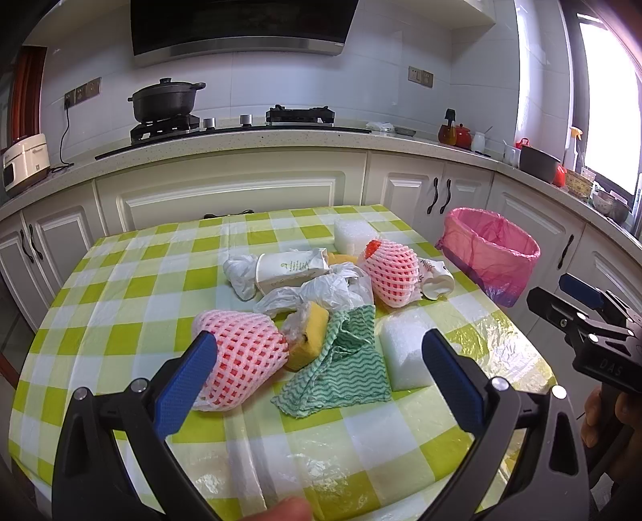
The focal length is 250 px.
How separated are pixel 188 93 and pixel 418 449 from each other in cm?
95.9

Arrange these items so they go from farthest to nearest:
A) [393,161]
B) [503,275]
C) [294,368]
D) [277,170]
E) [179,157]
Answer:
[393,161], [277,170], [179,157], [503,275], [294,368]

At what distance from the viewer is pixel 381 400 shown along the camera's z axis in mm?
217

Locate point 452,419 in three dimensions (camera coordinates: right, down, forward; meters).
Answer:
(0.137, 0.160, 0.193)

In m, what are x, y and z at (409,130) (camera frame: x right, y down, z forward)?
(0.452, -0.676, 1.056)

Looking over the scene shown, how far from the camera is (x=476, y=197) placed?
81.4 centimetres

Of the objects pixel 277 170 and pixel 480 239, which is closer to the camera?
pixel 480 239

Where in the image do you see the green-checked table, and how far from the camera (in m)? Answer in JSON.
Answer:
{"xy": [120, 296], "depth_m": 0.306}

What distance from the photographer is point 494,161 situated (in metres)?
0.706

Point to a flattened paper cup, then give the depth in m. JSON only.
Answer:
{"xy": [289, 268], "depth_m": 0.303}

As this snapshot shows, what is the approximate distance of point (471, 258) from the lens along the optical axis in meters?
0.414

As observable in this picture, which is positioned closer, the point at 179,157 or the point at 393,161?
the point at 179,157

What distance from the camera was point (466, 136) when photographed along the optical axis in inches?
38.34

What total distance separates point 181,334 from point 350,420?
8.72 inches

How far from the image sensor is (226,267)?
0.329 metres

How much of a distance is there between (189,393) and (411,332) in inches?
9.22

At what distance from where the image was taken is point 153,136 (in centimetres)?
59.0

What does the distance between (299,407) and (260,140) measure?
0.512 meters

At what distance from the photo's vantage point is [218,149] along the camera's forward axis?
47.3 centimetres

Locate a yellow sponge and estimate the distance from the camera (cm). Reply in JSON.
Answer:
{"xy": [306, 336], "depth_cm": 21.9}

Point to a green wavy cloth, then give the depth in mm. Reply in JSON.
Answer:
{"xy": [344, 368], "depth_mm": 247}
